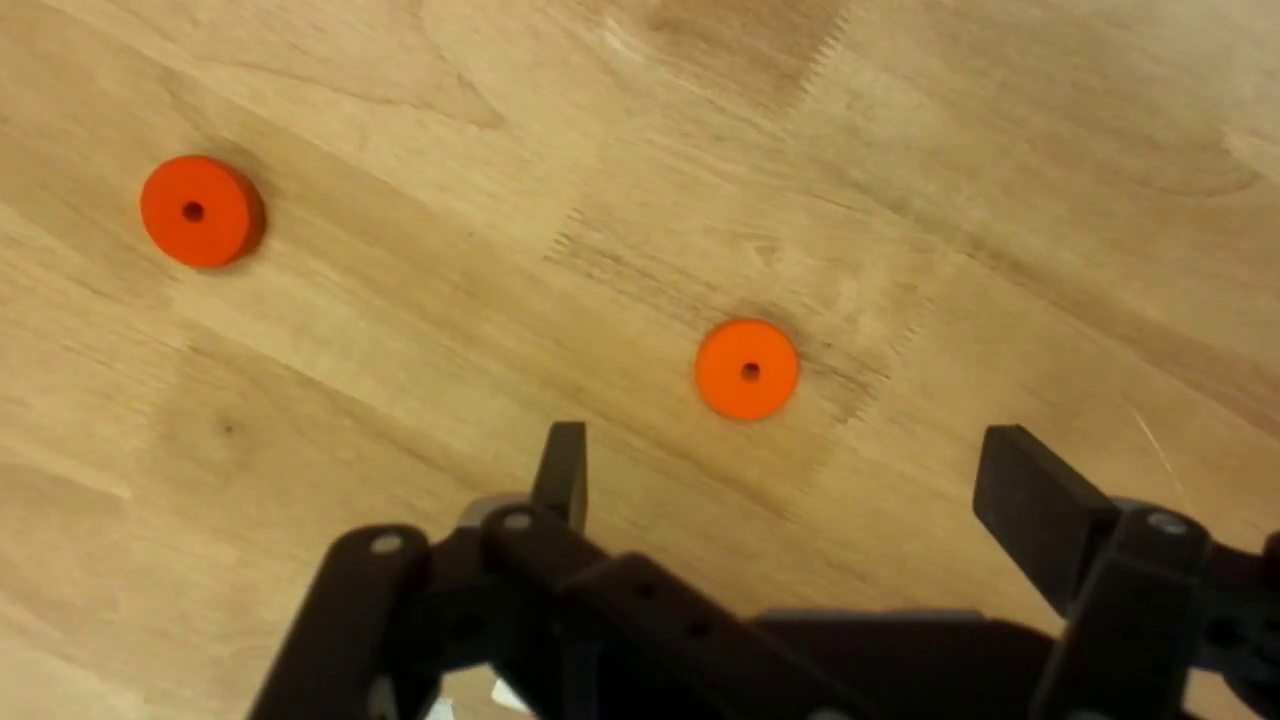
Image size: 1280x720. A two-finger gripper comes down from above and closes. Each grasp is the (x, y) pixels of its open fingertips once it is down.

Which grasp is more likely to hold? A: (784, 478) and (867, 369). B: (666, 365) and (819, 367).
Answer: B

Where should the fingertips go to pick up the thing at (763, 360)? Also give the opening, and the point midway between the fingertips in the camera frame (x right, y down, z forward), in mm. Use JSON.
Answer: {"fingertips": [[681, 411], [808, 317]], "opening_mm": 58, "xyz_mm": [37, 0, 272]}

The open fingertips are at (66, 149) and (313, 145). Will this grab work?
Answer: No

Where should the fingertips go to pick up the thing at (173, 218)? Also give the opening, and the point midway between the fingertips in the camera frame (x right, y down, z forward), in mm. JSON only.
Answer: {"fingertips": [[191, 123], [221, 293]], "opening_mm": 57, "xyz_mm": [-150, -53, 252]}

